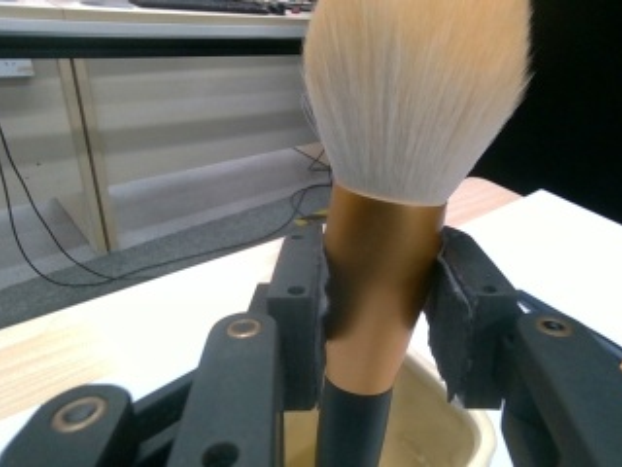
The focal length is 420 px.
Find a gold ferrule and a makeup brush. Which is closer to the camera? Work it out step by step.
Gold ferrule: pixel (381, 238), depth ≈ 8.5 cm
Makeup brush: pixel (414, 63), depth ≈ 6.0 cm
Compare the depths: 6.0 < 8.5
Closer to the camera: makeup brush
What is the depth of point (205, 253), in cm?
147.8
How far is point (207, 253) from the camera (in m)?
1.480
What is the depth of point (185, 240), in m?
1.525
